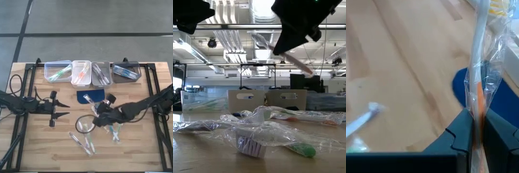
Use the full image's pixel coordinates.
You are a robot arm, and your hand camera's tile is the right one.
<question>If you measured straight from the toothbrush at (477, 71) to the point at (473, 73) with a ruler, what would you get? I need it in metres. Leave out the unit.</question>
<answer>0.003</answer>
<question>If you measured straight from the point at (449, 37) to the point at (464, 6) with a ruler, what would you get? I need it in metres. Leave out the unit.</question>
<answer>0.123</answer>
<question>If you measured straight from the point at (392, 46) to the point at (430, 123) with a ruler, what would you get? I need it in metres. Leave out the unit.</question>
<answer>0.159</answer>
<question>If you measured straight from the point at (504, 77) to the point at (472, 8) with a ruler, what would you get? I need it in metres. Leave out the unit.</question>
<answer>0.209</answer>
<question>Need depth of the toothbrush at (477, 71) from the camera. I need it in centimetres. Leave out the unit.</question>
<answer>10.0</answer>
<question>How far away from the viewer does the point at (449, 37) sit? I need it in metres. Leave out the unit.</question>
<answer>0.357</answer>
